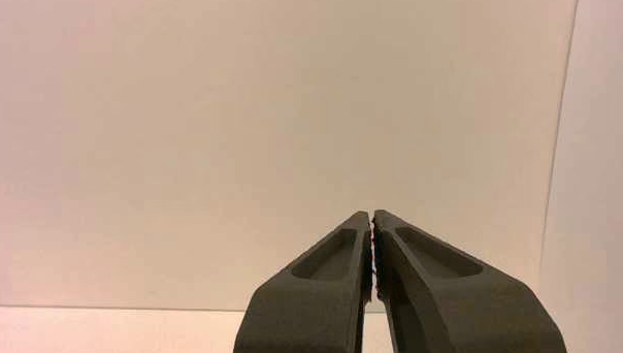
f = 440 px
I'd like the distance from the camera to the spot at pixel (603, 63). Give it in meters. About 0.422 m
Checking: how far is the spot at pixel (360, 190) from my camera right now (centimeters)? About 49.0 cm
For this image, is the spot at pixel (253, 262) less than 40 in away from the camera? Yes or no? Yes
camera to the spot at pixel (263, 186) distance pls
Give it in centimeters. About 49.8 cm
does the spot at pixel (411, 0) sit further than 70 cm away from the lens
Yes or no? No
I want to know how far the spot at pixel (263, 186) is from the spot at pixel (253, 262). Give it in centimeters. About 9.9 cm
